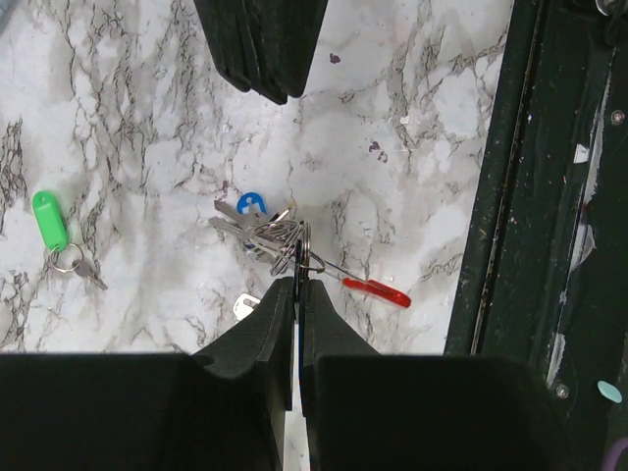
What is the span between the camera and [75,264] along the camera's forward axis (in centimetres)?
30.6

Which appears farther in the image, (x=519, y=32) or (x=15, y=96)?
(x=519, y=32)

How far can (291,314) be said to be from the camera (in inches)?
4.65

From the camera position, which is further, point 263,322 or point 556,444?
point 263,322

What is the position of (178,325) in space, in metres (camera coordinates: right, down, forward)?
(-0.114, 0.069, 0.314)

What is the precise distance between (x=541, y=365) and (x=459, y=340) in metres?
0.074

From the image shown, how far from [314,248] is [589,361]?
0.258m

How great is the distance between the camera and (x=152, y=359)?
34mm

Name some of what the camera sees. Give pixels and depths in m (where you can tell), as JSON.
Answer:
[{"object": "loose key", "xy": [244, 306]}, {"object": "keyring", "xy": [300, 250]}, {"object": "bench", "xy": [147, 118], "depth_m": 0.308}, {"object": "keys", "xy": [250, 231], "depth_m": 0.311}]

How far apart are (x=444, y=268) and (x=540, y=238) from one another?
0.293ft

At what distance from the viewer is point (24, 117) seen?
303 millimetres

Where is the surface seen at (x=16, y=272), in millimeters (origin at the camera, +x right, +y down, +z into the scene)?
(-242, 26, 306)

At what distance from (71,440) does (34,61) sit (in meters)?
0.376

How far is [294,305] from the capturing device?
0.432ft

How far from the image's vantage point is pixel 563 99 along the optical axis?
1.076ft

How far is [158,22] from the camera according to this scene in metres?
0.307

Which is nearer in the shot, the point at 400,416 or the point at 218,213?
the point at 400,416

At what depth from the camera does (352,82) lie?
0.316 m
